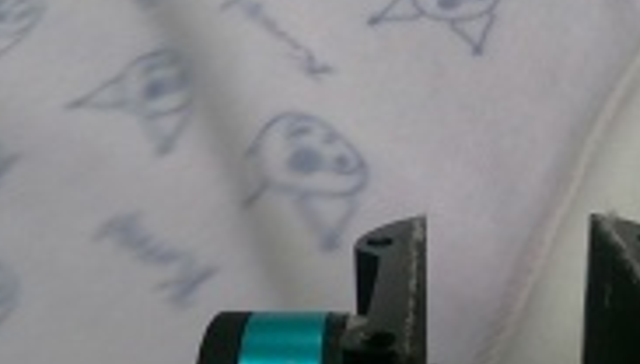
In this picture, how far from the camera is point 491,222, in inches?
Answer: 5.5 in, roughly.
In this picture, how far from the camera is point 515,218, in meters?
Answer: It's about 0.139 m away.
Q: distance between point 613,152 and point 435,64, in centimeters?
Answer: Around 4.4 cm.
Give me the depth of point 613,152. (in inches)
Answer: It's roughly 5.6 in from the lens.
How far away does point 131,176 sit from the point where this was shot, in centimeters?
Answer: That's 16.5 cm.
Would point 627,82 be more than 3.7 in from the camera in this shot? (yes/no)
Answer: Yes.
